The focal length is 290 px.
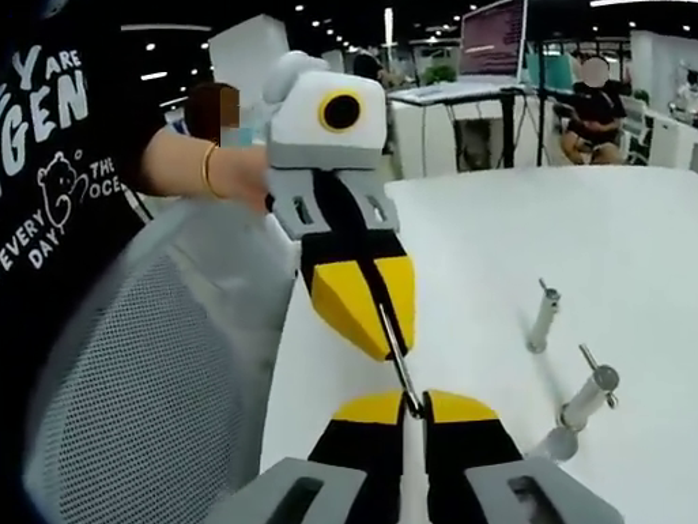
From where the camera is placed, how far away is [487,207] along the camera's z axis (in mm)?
407

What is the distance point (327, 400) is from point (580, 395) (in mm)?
189

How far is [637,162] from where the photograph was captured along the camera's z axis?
1.932 m

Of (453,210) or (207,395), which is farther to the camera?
(453,210)

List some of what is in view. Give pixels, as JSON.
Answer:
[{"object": "thin cotter pin", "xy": [400, 361]}]

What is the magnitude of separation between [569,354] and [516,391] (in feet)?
0.206

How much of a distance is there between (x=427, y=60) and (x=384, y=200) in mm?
5079

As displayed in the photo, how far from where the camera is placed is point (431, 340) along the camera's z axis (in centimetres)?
24.2

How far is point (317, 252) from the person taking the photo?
0.449ft

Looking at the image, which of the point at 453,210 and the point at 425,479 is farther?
the point at 453,210

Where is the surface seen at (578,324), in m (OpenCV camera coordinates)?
(0.211, 0.060, 0.202)

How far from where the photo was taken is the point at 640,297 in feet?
0.626

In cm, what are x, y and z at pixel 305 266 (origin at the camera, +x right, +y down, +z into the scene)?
(-2.1, 0.2, 13.6)

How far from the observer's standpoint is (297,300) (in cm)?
33.1

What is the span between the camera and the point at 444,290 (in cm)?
28.8

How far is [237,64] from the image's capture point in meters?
3.207

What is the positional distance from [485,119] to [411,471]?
221.1 centimetres

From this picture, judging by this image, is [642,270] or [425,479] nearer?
[425,479]
